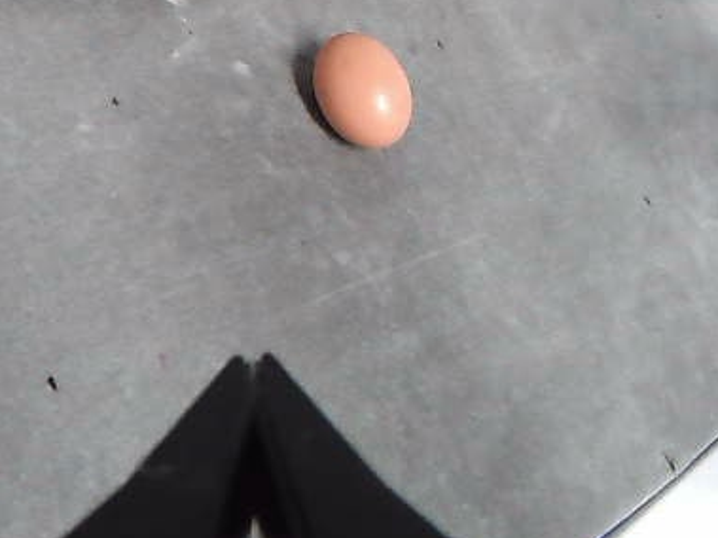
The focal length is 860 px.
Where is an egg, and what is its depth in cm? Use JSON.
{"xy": [360, 84], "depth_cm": 40.5}
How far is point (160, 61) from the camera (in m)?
0.389
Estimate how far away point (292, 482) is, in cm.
8.4
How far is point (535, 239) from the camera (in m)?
0.463
